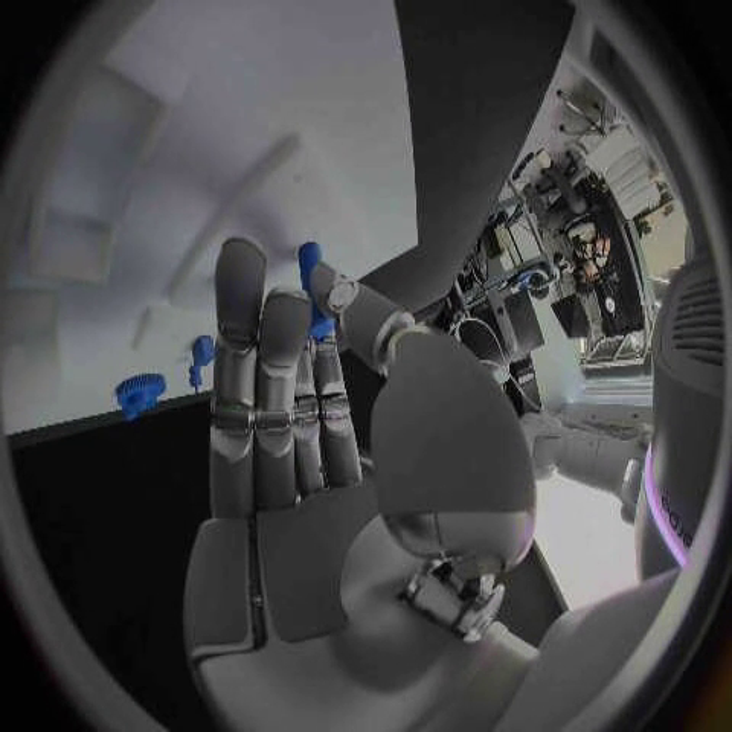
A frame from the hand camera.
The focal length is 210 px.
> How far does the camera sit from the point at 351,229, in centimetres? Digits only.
13.6
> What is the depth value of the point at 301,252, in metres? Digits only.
0.120
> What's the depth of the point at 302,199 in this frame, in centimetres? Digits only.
9.3
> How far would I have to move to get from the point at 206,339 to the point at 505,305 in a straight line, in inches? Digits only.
53.2
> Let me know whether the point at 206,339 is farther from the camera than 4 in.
yes
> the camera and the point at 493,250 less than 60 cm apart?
no
